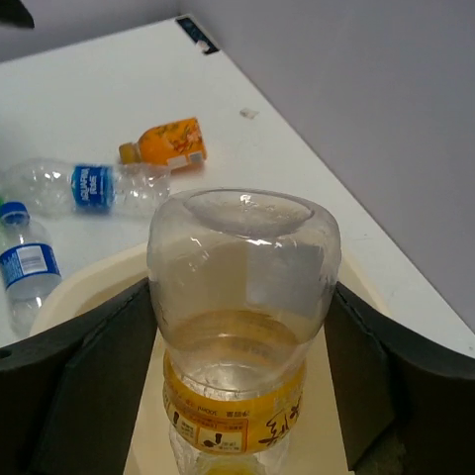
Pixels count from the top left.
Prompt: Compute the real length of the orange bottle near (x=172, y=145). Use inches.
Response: 4.7 in

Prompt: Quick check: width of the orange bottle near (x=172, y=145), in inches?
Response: 2.2 in

